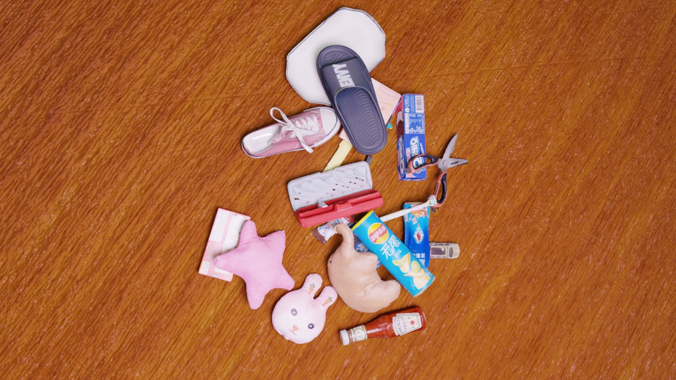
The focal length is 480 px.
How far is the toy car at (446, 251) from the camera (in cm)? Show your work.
Edge pixels: (430, 250), (459, 250)
Real size ≈ 7.4 cm
Apparent size = 459 - 430 = 29 px
Distance = focal length · real size / apparent size = 480 · 7.4 / 29 = 122.5 cm
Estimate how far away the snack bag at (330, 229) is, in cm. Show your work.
Edge pixels: (315, 237), (353, 218)
Real size ≈ 10.0 cm
Apparent size = √((353 - 315)² + (237 - 218)²) = 42 px
Distance = focal length · real size / apparent size = 480 · 10.0 / 42 = 114.3 cm
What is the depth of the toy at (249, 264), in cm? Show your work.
Edge pixels: (242, 226), (293, 287)
Real size ≈ 17.7 cm
Apparent size = √((293 - 242)² + (287 - 226)²) = 80 px
Distance = focal length · real size / apparent size = 480 · 17.7 / 80 = 106.2 cm
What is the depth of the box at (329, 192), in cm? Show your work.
Edge pixels: (291, 205), (372, 182)
Real size ≈ 19.2 cm
Apparent size = √((372 - 291)² + (205 - 182)²) = 84 px
Distance = focal length · real size / apparent size = 480 · 19.2 / 84 = 109.7 cm
